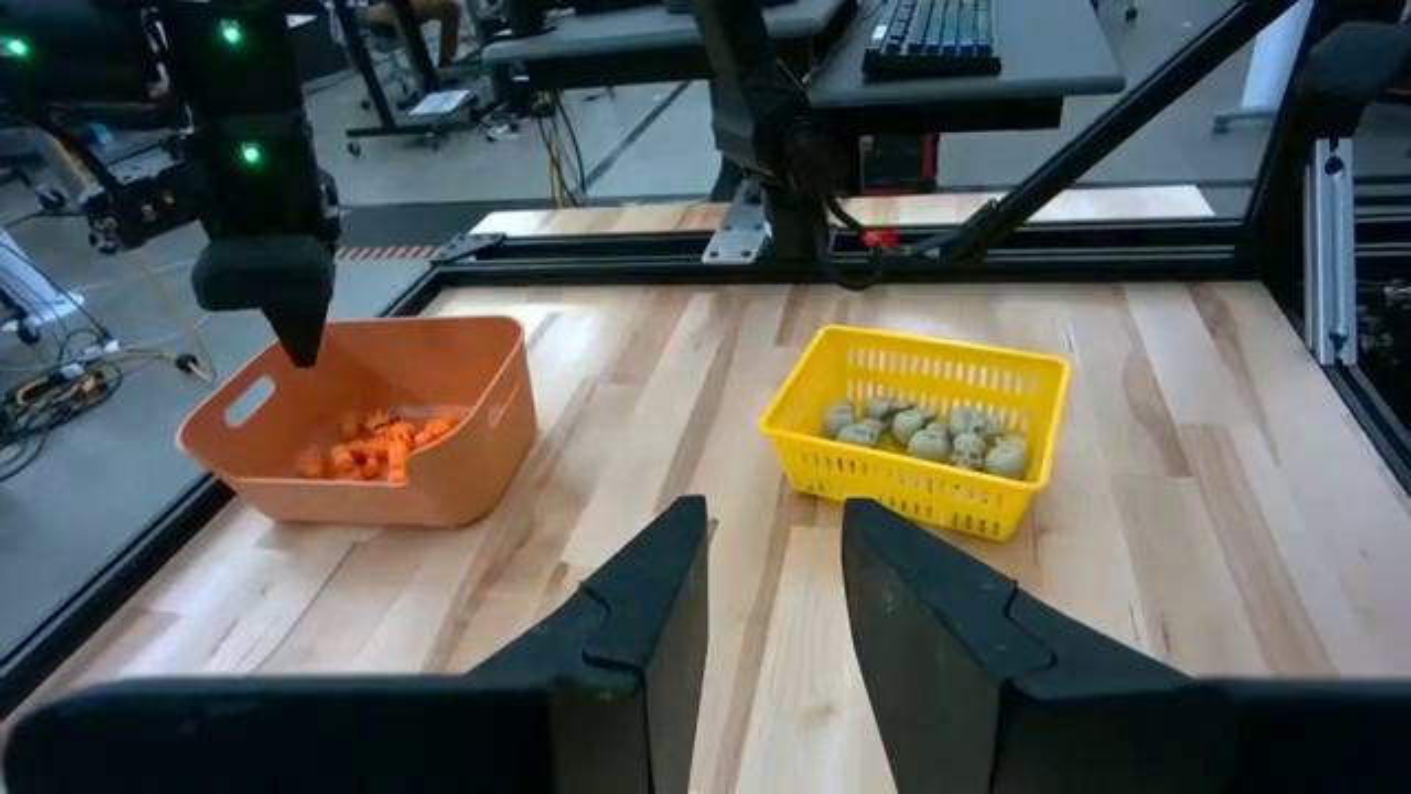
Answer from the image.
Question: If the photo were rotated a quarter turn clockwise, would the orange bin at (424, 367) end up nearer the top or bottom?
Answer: top

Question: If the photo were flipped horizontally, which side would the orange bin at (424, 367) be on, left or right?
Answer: right

